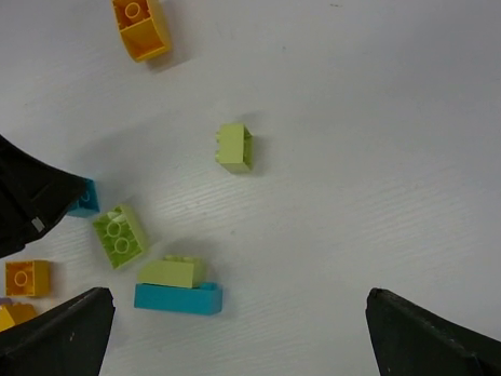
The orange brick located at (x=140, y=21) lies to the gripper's left.
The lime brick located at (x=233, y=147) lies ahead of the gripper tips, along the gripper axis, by 7.2 inches.
